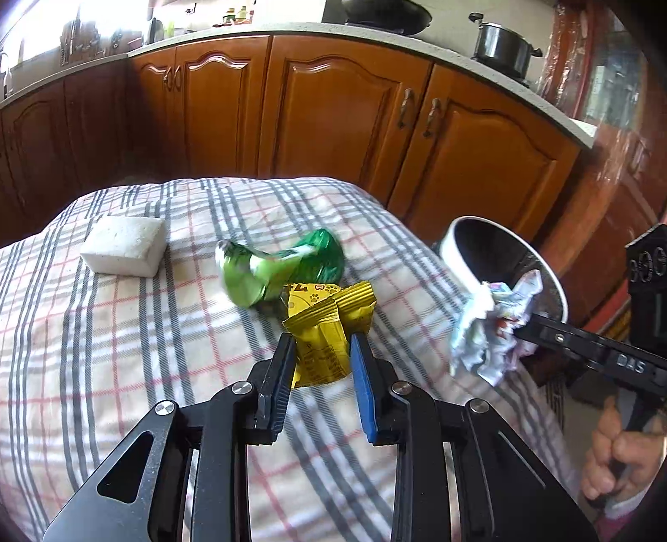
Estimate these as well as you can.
The photo places the plaid cloth located at 122,355 at a depth of 129mm.
The photo places the spot at pixel 148,221 at a depth of 182mm.
The photo places the spot at pixel 139,385 at a depth of 120mm.
